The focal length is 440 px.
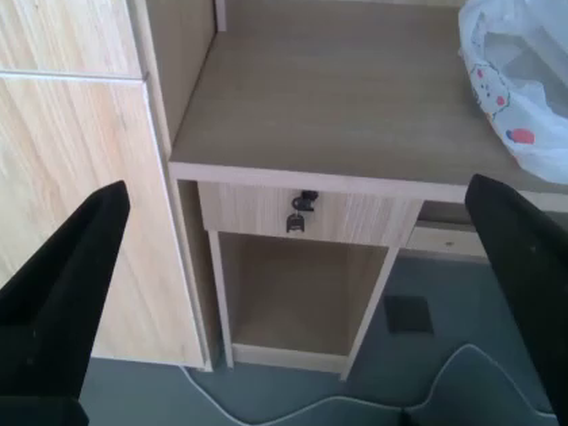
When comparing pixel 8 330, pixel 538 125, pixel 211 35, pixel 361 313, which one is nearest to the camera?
pixel 8 330

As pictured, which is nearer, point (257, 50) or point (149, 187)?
point (149, 187)

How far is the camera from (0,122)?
0.464m

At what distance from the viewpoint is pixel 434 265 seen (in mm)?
1214

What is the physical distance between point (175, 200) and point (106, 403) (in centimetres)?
62.2

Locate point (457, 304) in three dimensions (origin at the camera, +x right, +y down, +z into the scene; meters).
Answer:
(0.439, 0.234, 1.151)

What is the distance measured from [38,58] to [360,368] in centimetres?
90.7

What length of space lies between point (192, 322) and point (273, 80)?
0.445 metres

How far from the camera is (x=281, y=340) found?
3.139ft

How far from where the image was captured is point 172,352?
2.896 ft

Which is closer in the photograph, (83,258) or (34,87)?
(83,258)

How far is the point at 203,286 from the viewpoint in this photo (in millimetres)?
756

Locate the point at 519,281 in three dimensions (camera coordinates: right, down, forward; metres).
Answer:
(0.057, 0.017, 0.110)

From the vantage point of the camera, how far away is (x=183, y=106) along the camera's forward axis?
0.552 m

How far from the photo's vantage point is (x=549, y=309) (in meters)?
0.100

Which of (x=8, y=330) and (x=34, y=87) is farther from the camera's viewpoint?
(x=34, y=87)

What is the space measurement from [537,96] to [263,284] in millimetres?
692

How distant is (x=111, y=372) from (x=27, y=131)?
68.3 centimetres

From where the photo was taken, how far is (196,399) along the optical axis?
0.961 meters

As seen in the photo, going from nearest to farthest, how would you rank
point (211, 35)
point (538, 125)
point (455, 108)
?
1. point (538, 125)
2. point (455, 108)
3. point (211, 35)

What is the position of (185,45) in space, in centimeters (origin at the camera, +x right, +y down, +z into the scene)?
(-12.0, -20.5, 53.2)

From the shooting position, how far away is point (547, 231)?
106 millimetres

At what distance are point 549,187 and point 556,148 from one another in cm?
4.7
